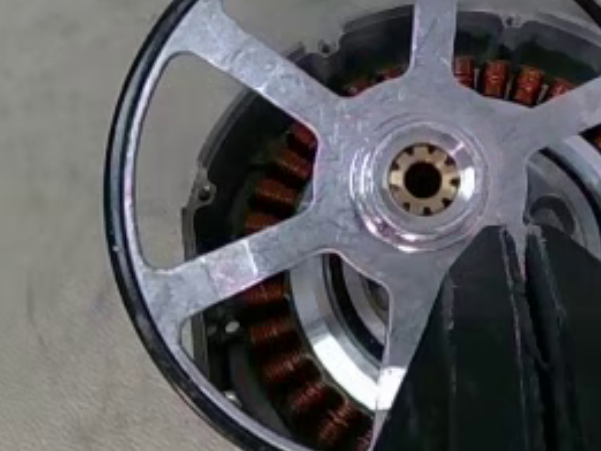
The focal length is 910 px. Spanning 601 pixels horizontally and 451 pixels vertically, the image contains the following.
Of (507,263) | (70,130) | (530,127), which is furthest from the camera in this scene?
(70,130)

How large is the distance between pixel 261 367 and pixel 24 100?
0.10 m

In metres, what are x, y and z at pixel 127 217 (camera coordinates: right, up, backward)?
(-0.021, 0.001, -0.114)

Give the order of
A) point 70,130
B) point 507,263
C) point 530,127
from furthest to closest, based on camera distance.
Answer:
1. point 70,130
2. point 530,127
3. point 507,263

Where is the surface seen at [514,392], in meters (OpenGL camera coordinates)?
(0.017, -0.013, -0.072)

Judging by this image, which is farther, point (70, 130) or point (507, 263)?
point (70, 130)

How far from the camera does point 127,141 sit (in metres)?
0.12

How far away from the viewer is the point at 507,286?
84 mm

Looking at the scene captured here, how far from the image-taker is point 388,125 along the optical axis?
110 mm

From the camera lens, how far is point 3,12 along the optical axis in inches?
7.64

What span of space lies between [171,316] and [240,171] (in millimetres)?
28

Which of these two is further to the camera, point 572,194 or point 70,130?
point 70,130

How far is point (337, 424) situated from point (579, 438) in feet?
0.17

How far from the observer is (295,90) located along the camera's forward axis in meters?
0.11

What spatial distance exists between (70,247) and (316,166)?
7.7cm

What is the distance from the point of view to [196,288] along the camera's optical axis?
0.365 feet

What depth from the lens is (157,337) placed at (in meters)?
0.11

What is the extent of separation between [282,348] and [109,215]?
0.03 metres

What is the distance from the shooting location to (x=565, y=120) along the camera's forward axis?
0.363ft

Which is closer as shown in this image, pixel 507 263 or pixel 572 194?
pixel 507 263

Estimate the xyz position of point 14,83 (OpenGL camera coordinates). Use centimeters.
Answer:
(-5.6, 2.9, -18.7)

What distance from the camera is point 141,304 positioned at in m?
0.11
